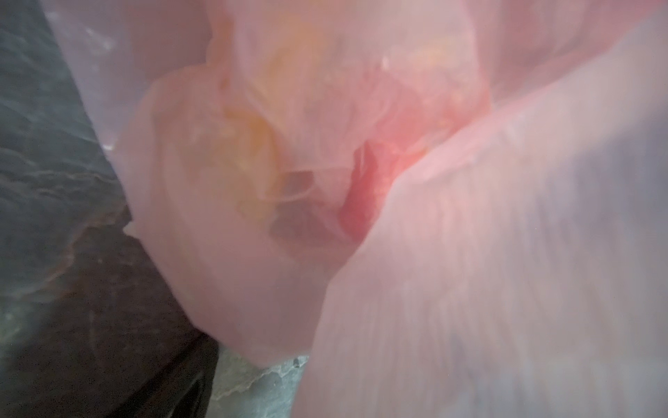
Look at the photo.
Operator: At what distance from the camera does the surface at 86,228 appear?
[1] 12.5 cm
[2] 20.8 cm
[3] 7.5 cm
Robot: 3
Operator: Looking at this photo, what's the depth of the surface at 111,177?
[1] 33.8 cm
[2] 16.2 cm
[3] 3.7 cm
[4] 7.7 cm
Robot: 4
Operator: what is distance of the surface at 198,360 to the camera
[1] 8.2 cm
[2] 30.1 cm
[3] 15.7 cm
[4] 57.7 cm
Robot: 1
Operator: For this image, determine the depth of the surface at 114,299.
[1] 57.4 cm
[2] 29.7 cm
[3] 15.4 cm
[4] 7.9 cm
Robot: 4
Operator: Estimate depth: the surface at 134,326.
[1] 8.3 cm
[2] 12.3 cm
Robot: 1
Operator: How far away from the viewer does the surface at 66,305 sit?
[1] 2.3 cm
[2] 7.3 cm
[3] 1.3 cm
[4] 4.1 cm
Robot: 2
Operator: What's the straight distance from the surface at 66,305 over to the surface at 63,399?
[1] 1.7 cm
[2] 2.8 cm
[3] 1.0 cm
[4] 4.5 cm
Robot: 2
